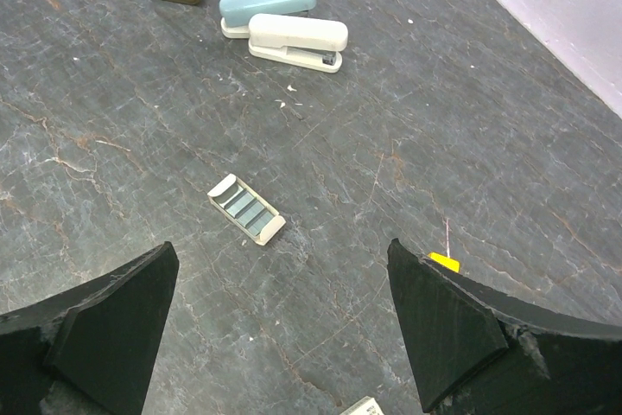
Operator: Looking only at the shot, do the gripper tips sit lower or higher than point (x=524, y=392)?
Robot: Higher
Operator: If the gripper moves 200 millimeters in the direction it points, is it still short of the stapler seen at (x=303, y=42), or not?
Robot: Yes
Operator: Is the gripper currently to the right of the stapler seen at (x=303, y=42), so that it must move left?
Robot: No
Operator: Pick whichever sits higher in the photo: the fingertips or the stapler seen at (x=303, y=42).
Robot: The stapler seen at (x=303, y=42)
